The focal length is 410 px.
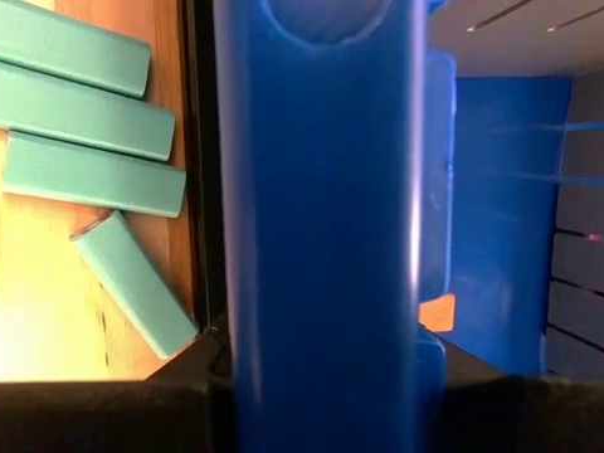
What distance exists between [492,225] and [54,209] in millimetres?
248

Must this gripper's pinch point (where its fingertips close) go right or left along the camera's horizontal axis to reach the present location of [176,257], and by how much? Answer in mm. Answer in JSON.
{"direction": "left", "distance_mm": 64}

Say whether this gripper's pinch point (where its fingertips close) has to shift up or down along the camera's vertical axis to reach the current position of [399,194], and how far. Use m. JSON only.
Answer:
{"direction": "up", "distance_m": 0.023}

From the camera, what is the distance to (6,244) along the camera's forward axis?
0.159 metres

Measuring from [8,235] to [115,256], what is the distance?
0.044 metres

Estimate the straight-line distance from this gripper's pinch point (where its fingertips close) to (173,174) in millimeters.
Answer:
114

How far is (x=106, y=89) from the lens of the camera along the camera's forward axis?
0.176 meters

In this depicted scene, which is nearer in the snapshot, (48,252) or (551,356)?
(48,252)

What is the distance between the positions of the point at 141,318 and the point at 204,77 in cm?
11.8

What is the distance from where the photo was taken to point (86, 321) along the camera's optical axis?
0.181 meters

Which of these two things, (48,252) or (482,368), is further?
(48,252)

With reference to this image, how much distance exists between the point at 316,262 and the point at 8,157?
16.6 cm

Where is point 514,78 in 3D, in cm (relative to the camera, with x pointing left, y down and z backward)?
(-12.5, -8.8, -25.4)

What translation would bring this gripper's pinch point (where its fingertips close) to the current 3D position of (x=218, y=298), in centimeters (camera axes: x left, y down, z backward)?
(4.2, 1.7, -9.0)

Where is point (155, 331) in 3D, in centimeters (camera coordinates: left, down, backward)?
(7.2, 5.2, -19.6)

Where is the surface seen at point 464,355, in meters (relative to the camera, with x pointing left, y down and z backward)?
(-0.026, 0.021, -0.069)

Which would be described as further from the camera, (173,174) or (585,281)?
(585,281)

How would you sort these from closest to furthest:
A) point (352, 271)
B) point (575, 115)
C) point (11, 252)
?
1. point (352, 271)
2. point (11, 252)
3. point (575, 115)

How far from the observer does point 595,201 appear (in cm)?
25.8

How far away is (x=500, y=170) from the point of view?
0.865 feet

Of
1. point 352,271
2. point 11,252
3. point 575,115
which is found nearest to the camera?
point 352,271

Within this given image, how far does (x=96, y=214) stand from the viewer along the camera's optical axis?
7.08 inches

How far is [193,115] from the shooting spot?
19.3cm

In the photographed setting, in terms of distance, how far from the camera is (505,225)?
272 millimetres

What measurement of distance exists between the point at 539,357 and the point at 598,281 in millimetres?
70

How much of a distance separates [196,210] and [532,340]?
0.245m

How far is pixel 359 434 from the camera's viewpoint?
0.050 meters
